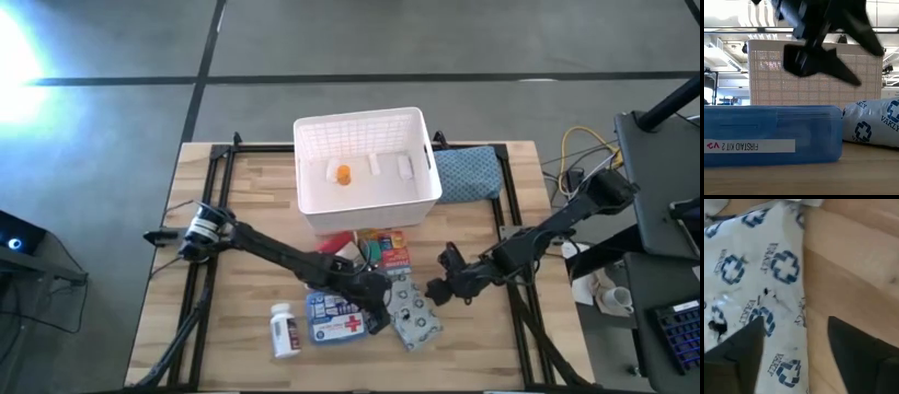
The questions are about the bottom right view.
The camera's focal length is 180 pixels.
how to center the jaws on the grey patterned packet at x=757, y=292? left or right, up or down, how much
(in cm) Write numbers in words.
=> left by three centimetres, then up by one centimetre
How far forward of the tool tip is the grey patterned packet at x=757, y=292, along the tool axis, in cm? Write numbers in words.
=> three centimetres
